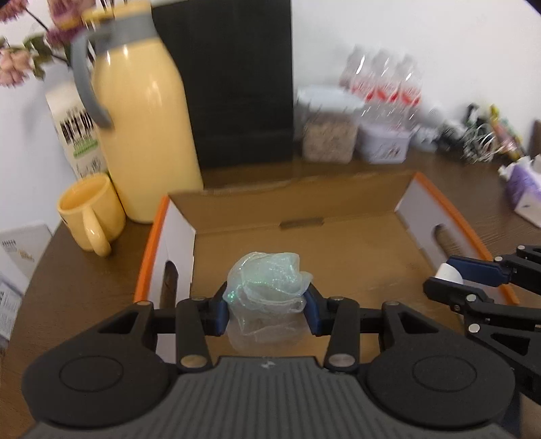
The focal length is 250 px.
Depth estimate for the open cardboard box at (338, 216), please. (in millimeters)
It's 343 millimeters away.
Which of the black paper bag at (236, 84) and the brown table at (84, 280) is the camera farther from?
The black paper bag, I'd say.
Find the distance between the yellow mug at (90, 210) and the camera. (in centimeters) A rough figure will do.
It's about 27 centimeters away.
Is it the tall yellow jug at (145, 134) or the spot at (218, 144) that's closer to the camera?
That's the tall yellow jug at (145, 134).
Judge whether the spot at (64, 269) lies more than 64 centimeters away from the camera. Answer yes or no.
No
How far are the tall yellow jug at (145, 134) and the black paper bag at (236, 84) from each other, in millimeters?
Somewhere around 188 millimeters.
